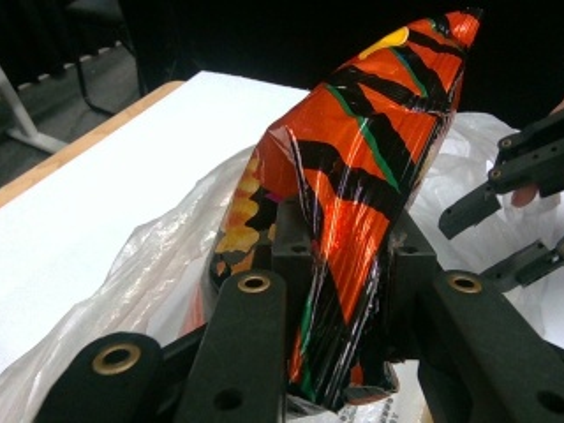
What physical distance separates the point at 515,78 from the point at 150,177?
3.455ft

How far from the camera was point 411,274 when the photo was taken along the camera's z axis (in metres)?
0.077

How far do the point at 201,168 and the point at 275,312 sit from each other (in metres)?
0.349

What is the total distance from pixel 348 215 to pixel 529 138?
0.221 m

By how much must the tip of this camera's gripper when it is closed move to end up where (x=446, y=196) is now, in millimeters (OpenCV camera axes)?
(135, -21, 228)

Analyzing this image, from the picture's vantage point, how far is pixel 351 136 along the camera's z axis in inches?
3.73

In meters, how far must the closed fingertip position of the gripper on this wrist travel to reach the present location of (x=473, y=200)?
0.173

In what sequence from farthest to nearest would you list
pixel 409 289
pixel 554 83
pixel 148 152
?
pixel 554 83, pixel 148 152, pixel 409 289

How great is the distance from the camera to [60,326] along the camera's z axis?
0.274 metres

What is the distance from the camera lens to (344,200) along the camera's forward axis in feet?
0.288

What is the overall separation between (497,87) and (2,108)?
2090 millimetres

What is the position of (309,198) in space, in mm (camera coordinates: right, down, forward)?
(7, -3, 90)

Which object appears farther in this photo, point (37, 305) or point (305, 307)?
point (37, 305)

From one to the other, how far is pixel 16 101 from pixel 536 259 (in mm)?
1818

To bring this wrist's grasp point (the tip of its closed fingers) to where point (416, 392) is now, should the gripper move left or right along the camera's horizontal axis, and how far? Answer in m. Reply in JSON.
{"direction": "right", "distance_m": 0.064}

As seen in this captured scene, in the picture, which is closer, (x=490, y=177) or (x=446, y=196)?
(x=490, y=177)

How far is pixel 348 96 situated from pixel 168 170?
0.325 meters

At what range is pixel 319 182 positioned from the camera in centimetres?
9.1

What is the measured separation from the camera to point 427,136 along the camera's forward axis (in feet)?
0.314

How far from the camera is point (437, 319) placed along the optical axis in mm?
67

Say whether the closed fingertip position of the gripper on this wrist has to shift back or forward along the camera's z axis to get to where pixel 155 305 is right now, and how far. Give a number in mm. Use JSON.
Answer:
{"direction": "forward", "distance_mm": 164}

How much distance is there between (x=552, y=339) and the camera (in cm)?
24.4

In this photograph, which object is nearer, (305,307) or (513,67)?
(305,307)

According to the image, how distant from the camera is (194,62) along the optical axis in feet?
4.738

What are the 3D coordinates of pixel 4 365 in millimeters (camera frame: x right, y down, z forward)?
(-179, 100, 255)

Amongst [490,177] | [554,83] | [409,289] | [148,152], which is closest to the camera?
[409,289]

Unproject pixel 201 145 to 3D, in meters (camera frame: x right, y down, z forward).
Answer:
(-0.088, -0.073, 0.429)
